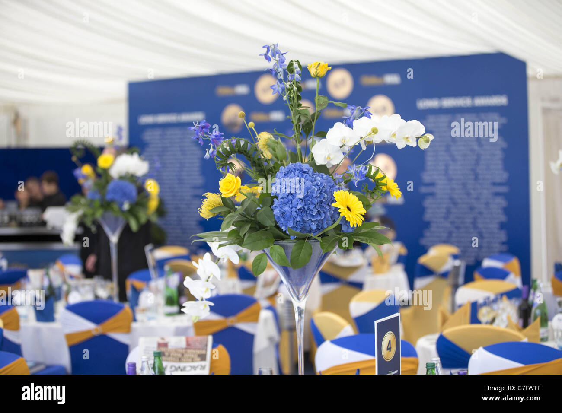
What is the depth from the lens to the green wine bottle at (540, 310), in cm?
273.6
